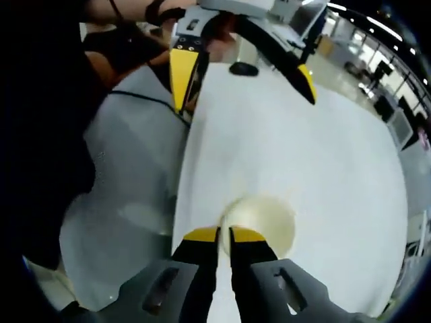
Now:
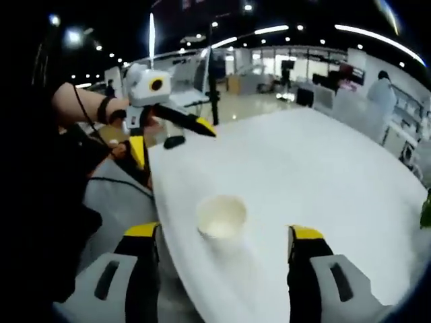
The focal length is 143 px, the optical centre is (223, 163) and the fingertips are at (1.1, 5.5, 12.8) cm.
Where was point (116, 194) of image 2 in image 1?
[140, 114]
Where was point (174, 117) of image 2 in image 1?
[264, 44]
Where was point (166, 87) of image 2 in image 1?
[266, 0]
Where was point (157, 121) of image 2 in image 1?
[234, 39]
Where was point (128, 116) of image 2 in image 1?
[186, 17]
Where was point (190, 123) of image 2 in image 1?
[286, 64]
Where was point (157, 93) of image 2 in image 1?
[248, 2]
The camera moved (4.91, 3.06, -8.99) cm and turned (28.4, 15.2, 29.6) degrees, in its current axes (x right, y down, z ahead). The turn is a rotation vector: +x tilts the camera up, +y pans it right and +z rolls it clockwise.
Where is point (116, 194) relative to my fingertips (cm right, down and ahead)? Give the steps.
Same point in image 1: (140, 114)
Lens distortion: too large to triangulate
Estimated depth: about 24.2 cm
Right of the camera: about -23.3 cm
Down from the camera: about 6.6 cm
From the fingertips = (right, down, depth) - fingertips = (-23.3, 6.6, 24.2) - (1.1, 5.5, 12.8) = (-24.4, 1.1, 11.4) cm
Is that point where the fingertips would close? no
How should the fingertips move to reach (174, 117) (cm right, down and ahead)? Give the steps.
Same point in image 1: (264, 44)
Lens distortion: too large to triangulate
Estimated depth: about 25.7 cm
Right of the camera: about -9.6 cm
Down from the camera: about -9.0 cm
From the fingertips = (right, down, depth) - fingertips = (-9.6, -9.0, 25.7) - (1.1, 5.5, 12.8) = (-10.7, -14.5, 12.9) cm
Is that point where the fingertips would close? no
